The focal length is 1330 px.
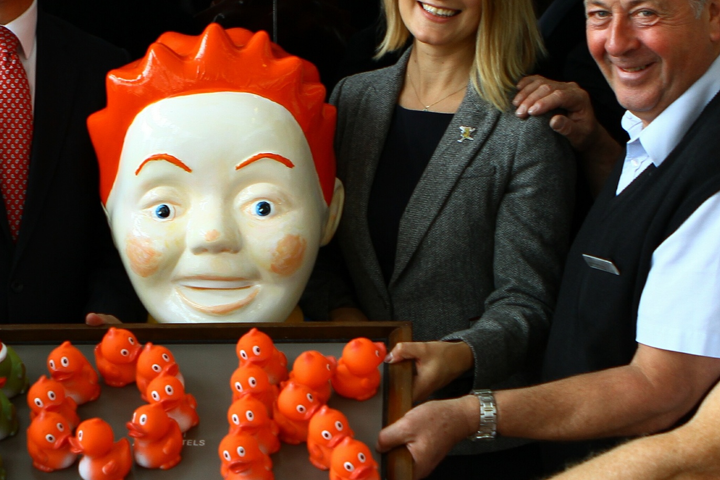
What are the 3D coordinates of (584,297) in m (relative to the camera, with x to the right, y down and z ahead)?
(0.39, 0.10, 2.37)

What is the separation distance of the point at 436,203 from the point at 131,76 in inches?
24.5

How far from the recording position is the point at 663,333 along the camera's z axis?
222 centimetres

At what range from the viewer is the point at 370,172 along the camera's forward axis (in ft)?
8.59

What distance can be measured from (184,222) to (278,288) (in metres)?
0.20

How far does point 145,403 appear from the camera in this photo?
6.72ft

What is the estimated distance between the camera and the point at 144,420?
1927mm

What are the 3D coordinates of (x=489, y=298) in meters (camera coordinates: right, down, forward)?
(0.24, 0.11, 2.55)

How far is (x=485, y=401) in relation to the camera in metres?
2.27

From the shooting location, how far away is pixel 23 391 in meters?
2.09

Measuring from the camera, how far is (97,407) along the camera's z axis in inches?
81.8

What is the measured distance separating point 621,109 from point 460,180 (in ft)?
1.83

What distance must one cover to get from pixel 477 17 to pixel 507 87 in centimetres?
15

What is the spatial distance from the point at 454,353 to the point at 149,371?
1.87ft

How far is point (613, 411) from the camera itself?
228 cm

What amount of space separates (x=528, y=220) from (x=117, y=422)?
0.93m

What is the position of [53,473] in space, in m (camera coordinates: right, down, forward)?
(-0.46, 0.35, 1.94)

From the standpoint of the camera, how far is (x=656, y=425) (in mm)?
2304
